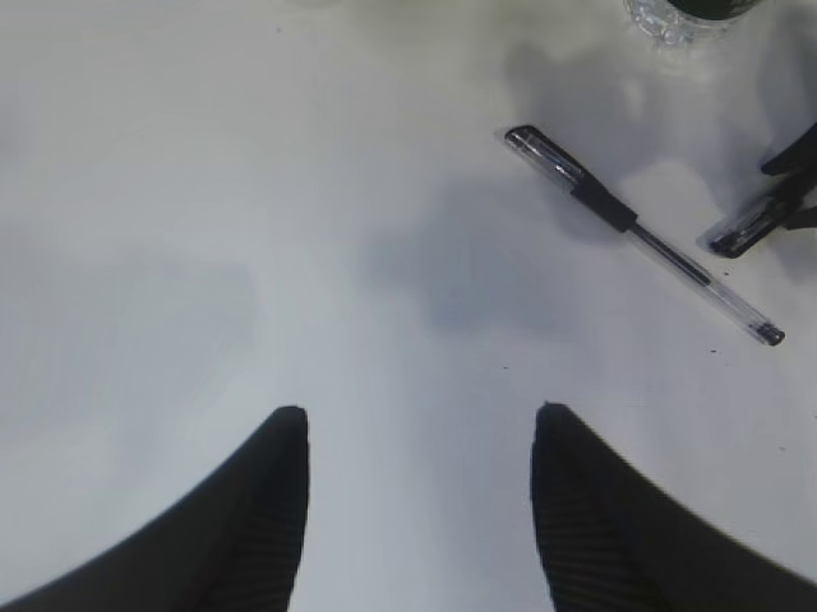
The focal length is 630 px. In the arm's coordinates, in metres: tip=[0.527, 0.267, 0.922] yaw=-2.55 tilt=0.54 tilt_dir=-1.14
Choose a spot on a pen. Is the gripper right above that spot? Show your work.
Pen: pixel (526, 139)
Going straight down, the gripper lands at: (382, 418)
Gap right in the image ≈ 0.062 m
Gap up in the image ≈ 0.123 m
Image right, in the arm's axes = (cos(yaw), sin(yaw)) = (cos(-2.55), sin(-2.55)) = (-0.830, -0.558)
Image up, in the arm's axes = (-sin(yaw), cos(yaw)) = (0.558, -0.830)
Move = gap right × image right + gap up × image up = 0.062 × (-0.830, -0.558) + 0.123 × (0.558, -0.830) = (0.017, -0.137) m
Target = tip + move = (0.527, 0.267) + (0.017, -0.137) = (0.544, 0.130) m
Length of the move = √(0.017² + (-0.137)²) = 0.138 m
Lined up (within 0.02 m)? 0.138 ≥ 0.02, so no
